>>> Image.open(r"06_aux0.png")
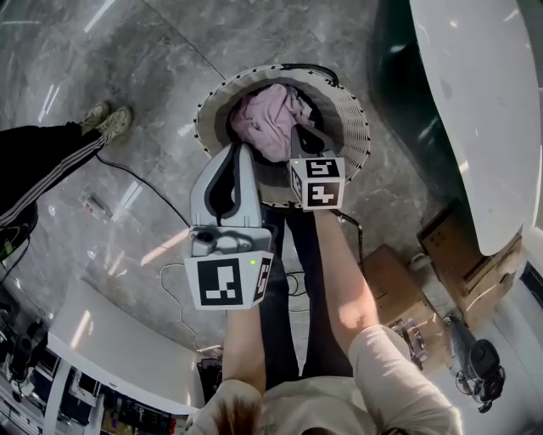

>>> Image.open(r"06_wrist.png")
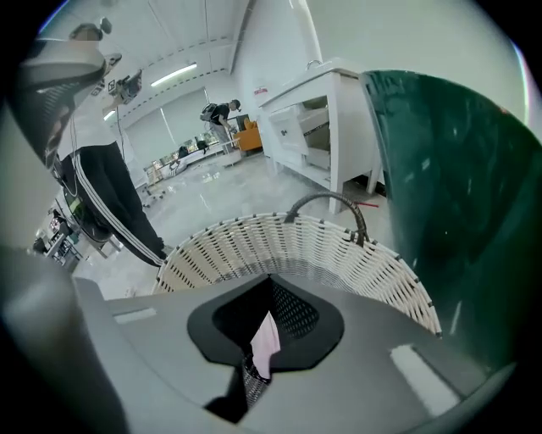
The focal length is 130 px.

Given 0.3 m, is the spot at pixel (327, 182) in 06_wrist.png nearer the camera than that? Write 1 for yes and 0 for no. 0
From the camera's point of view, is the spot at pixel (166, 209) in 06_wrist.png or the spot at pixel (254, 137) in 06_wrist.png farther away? The spot at pixel (254, 137) in 06_wrist.png.
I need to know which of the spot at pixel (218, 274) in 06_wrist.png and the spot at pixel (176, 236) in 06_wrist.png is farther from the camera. The spot at pixel (176, 236) in 06_wrist.png.
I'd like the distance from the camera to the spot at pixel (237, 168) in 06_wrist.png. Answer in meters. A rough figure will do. 2.1 m.
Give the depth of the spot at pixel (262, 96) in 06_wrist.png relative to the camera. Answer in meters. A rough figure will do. 1.6 m.
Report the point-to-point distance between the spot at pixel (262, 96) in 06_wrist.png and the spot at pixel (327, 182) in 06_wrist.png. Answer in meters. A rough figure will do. 1.9 m.
